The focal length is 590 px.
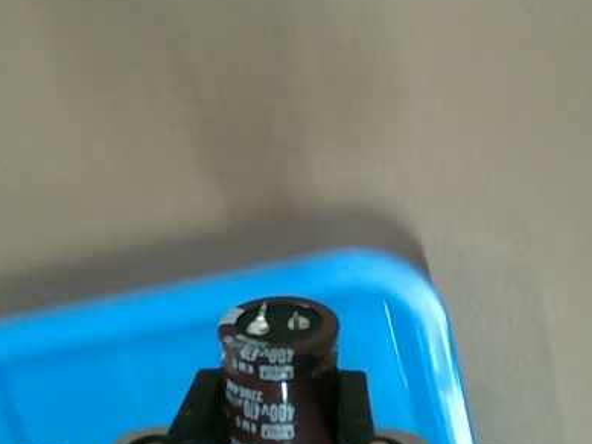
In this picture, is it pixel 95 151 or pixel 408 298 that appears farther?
pixel 95 151

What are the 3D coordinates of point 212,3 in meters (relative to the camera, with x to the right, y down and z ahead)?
(-0.035, -0.091, 0.244)

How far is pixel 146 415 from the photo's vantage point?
293mm

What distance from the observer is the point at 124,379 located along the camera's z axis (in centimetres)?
28.9

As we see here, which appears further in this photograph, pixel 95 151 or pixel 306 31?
pixel 95 151

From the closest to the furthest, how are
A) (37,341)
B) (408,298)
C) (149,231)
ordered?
1. (408,298)
2. (37,341)
3. (149,231)

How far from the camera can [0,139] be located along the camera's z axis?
0.885 ft

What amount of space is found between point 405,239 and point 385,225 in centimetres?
1.1

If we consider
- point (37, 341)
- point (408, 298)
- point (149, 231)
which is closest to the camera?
point (408, 298)

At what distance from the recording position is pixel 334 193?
10.14 inches

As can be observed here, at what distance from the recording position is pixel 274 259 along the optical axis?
10.56 inches

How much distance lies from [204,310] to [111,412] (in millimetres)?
95

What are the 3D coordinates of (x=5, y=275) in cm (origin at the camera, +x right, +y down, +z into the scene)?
(-13.9, 2.6, 28.7)

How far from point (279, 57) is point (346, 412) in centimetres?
15.8

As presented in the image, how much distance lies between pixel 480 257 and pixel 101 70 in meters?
0.184

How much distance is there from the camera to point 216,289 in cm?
23.9

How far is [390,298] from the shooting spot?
23.7cm

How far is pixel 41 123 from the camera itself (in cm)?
26.6

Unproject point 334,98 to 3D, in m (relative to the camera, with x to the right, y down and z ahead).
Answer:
(0.016, -0.052, 0.247)

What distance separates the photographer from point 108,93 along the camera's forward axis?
25.9 cm

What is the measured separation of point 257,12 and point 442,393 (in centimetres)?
17.3

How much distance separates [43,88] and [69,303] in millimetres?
101

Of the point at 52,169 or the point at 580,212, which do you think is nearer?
the point at 580,212
